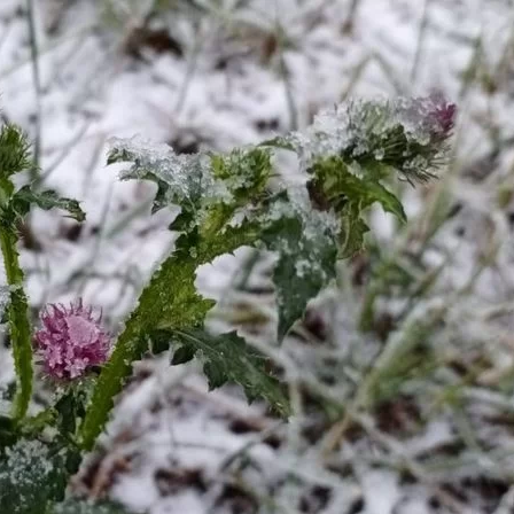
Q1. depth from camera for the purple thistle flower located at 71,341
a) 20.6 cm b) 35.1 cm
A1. b) 35.1 cm

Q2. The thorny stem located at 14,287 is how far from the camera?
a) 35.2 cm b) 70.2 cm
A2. a) 35.2 cm

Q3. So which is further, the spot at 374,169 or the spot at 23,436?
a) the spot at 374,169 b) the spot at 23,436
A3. b) the spot at 23,436

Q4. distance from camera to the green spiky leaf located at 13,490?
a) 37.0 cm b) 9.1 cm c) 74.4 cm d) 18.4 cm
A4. a) 37.0 cm

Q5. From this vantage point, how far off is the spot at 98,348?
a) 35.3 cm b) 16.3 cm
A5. a) 35.3 cm

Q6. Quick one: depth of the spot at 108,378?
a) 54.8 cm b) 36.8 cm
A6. b) 36.8 cm

